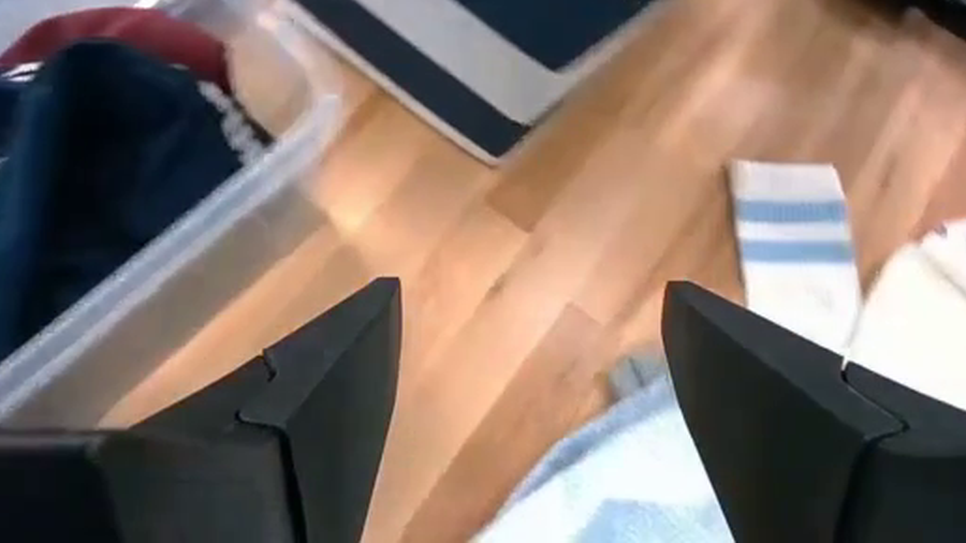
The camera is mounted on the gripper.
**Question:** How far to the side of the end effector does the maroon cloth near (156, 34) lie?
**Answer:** In the left-right direction, the maroon cloth is displaced from the claw by 6.8 inches left.

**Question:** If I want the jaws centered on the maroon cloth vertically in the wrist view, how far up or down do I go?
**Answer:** In the tool frame, the maroon cloth's up/down displacement from the approach line is 1.4 inches up.

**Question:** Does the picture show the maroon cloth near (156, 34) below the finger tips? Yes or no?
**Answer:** No.

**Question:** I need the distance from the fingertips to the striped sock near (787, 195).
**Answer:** The Euclidean distance from the gripper fingertips to the striped sock near (787, 195) is 15.7 inches.

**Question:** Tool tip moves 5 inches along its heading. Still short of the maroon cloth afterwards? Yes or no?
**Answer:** Yes

